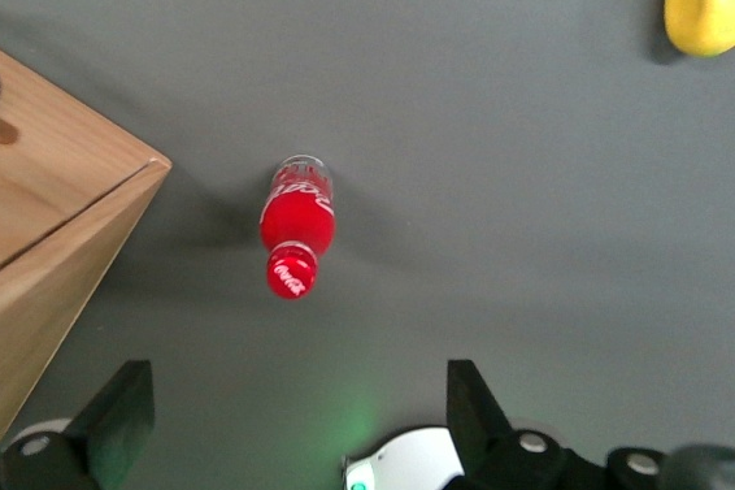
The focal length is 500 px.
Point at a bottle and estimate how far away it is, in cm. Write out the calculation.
Position in the image: (298, 213)
Edges: (260, 227), (334, 227)
Apparent size = 334 - 260 = 74 px
Physical size: about 5.0 cm
Distance from the camera = focal length * physical size / apparent size = 500 * 5.0 / 74 = 33.8 cm
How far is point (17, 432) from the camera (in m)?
0.533
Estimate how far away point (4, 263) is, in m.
0.224
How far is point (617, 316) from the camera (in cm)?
50.9
